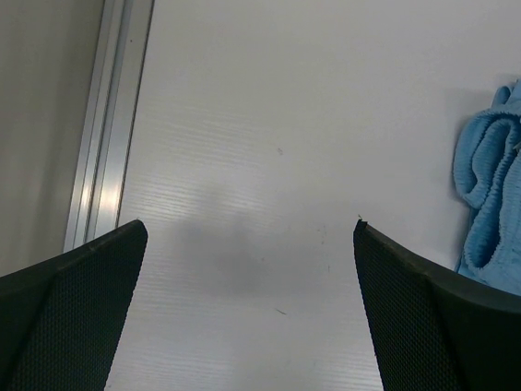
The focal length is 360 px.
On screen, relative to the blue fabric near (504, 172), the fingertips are lower.
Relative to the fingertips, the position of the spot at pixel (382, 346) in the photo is lower.
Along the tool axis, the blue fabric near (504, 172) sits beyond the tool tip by 17.2 cm.
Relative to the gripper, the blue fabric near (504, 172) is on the right.
